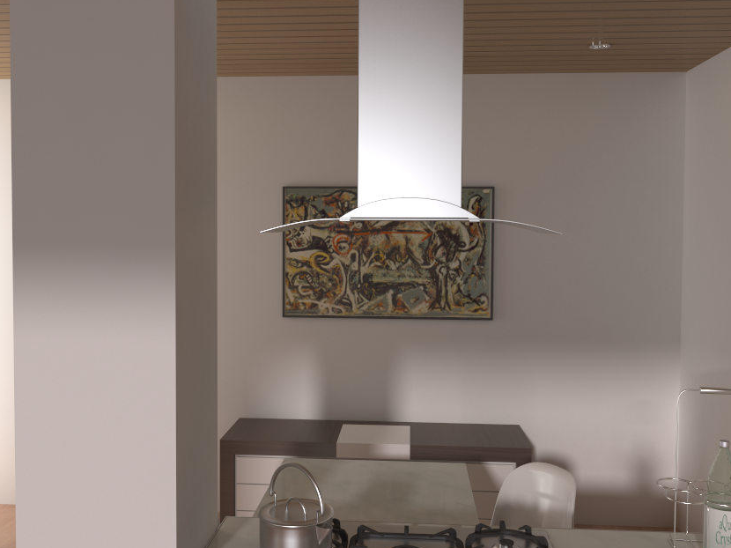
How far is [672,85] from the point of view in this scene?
4.59m

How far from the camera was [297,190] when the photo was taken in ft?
15.6

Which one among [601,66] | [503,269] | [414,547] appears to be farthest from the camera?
[503,269]

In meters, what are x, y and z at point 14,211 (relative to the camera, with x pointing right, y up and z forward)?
(-0.84, 0.15, 1.85)

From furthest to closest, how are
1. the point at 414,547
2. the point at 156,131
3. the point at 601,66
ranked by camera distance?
1. the point at 601,66
2. the point at 414,547
3. the point at 156,131

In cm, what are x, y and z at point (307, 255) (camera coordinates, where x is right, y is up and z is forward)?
(-35, 12, 476)

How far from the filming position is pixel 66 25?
1.82 metres

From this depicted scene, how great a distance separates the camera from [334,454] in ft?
14.1

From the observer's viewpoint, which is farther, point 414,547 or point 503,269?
point 503,269

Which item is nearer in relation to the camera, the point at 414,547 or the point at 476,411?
the point at 414,547

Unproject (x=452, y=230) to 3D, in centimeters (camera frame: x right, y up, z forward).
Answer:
(52, 26, 470)

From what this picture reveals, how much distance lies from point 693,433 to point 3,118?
4.54 m

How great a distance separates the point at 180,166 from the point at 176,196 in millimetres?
80

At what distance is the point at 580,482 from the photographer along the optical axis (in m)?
4.76

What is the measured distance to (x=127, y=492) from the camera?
1.88 meters

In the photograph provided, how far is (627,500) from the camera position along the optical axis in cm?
475

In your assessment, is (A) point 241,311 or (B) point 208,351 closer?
(B) point 208,351

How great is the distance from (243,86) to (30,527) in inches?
132

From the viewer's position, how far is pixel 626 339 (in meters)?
4.70

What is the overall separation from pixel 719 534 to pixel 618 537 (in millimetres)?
286

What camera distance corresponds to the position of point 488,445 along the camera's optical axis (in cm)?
427

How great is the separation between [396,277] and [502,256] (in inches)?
25.4

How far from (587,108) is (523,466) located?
2355mm
